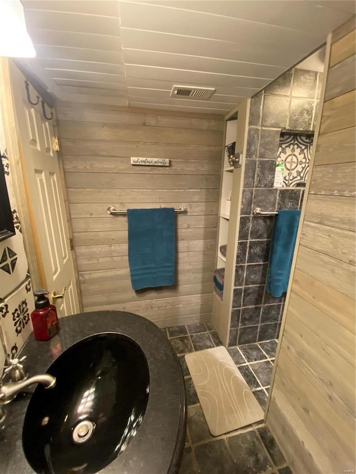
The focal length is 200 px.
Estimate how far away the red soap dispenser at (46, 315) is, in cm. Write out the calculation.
Opposite edges: (38, 289), (48, 340)
Actual span ~ 20.8 cm
Span in pixels = sqrt((48 - 38)**2 + (340 - 289)**2) = 52 px
Distance = focal length * actual span / span in pixels = 200 * 20.8 / 52 = 80.0 cm
